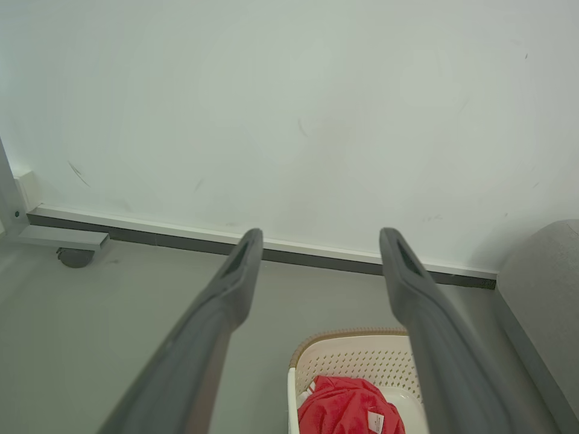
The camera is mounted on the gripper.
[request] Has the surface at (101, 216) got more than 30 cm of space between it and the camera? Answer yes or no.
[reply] yes
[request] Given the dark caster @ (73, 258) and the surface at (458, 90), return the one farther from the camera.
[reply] the dark caster @ (73, 258)
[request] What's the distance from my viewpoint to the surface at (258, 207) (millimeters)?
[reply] 702 mm
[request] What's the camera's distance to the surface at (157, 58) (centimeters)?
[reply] 56 cm
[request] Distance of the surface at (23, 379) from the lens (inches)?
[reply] 18 in
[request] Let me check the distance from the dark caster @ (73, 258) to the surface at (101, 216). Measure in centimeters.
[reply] 11 cm
